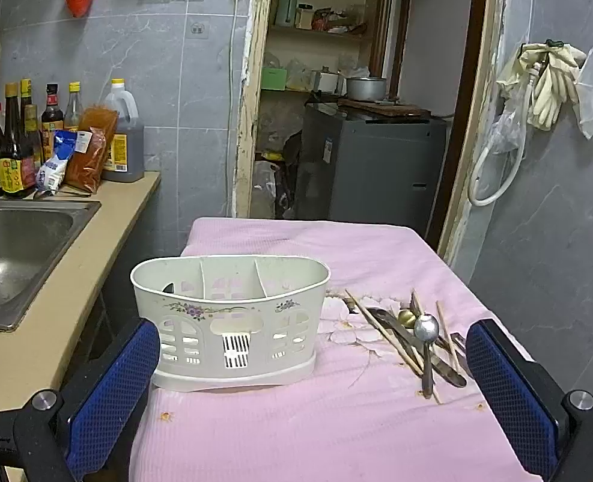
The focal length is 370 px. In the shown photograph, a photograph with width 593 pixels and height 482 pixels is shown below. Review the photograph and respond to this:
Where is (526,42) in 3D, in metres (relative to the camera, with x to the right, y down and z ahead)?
(0.734, -0.625, 0.886)

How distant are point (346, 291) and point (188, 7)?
760 mm

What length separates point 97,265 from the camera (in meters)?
0.516

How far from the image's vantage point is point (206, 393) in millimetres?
356

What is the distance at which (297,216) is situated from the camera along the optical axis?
6.470ft

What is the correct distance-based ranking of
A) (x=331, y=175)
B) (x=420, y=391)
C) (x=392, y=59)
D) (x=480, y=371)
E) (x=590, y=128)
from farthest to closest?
(x=392, y=59) > (x=331, y=175) > (x=590, y=128) > (x=420, y=391) > (x=480, y=371)

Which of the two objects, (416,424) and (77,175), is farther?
(77,175)

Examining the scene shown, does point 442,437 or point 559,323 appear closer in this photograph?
point 442,437

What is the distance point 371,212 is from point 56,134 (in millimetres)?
1200

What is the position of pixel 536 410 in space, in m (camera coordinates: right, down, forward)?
(0.053, 0.040, 0.064)

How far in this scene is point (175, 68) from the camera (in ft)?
2.696

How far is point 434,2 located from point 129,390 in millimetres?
1971

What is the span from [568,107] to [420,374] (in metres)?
0.874

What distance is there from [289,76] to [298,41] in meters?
0.241

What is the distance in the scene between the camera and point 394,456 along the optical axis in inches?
11.78

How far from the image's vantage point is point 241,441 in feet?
1.014

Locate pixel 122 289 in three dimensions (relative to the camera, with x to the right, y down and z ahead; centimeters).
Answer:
(-54.0, 15.8, 105.7)

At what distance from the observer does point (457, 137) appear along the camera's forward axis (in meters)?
1.126

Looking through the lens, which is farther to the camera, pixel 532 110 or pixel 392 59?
pixel 392 59

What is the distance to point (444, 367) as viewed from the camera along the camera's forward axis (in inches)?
16.13

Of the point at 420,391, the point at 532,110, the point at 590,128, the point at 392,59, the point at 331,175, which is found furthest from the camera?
the point at 392,59

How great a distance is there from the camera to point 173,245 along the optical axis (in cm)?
103.8

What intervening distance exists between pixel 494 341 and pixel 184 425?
316 mm
